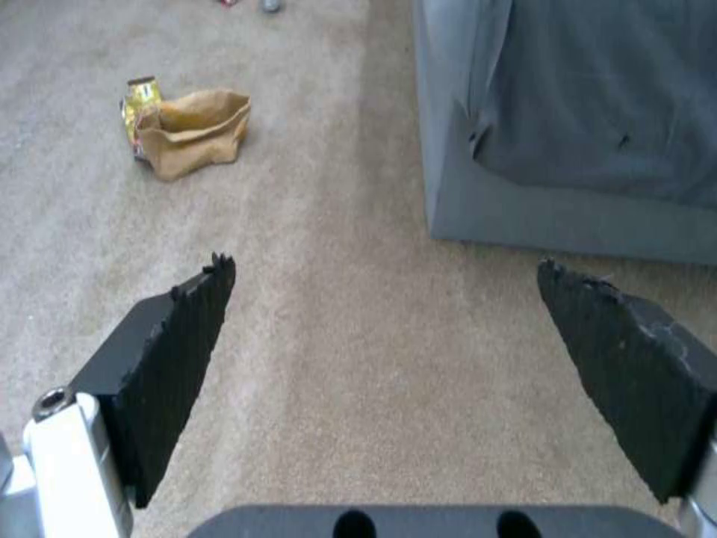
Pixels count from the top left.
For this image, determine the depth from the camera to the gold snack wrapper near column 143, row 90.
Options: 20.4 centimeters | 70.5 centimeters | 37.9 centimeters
70.5 centimeters

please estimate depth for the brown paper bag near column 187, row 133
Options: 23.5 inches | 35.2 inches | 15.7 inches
23.5 inches

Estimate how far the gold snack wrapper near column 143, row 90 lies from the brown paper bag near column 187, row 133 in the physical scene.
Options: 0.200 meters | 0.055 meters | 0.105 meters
0.200 meters

